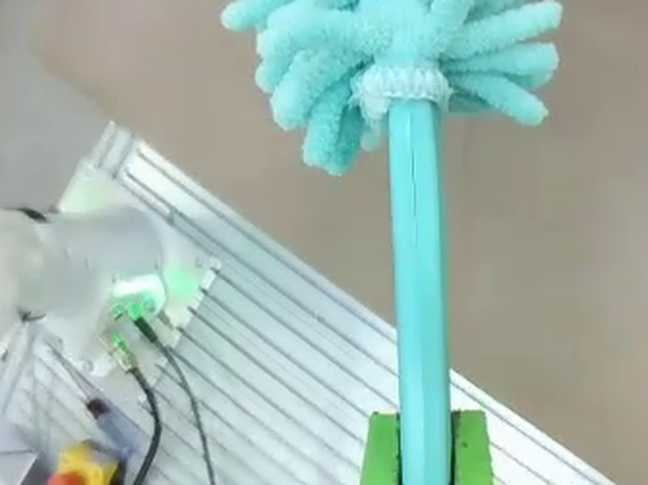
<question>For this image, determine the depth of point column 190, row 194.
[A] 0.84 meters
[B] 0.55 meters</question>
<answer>A</answer>
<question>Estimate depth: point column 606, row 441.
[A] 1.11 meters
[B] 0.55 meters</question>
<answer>B</answer>
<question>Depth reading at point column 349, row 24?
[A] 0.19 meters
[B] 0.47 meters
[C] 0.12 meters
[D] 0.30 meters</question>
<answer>C</answer>
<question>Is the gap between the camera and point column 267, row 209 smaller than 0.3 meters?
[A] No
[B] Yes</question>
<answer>A</answer>
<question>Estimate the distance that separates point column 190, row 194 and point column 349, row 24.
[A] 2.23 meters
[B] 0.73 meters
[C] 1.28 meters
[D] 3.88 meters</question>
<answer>B</answer>
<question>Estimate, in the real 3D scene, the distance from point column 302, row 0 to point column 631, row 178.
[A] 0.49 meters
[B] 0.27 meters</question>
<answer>A</answer>
